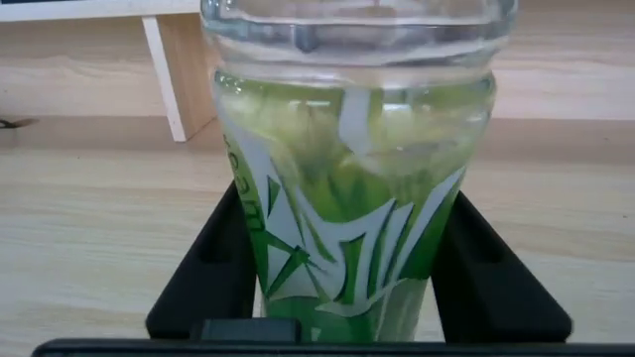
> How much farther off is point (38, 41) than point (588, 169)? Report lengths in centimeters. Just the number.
18.1
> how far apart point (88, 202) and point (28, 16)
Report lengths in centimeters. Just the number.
24.7
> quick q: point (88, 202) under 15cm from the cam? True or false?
false
